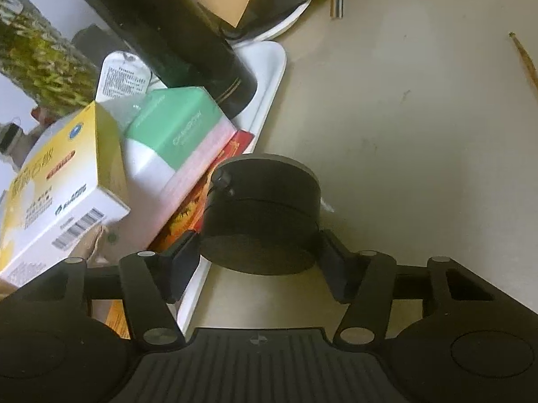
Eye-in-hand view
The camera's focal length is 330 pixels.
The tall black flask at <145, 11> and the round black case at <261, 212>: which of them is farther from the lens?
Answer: tall black flask
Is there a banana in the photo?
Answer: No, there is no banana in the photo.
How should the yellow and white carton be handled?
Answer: Grip it gently to avoid crushing it.
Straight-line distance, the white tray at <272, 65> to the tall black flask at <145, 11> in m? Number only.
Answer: 0.117
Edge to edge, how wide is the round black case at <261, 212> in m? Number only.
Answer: 0.050
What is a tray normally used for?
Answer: A tray is normally used for holding or carrying several items together.
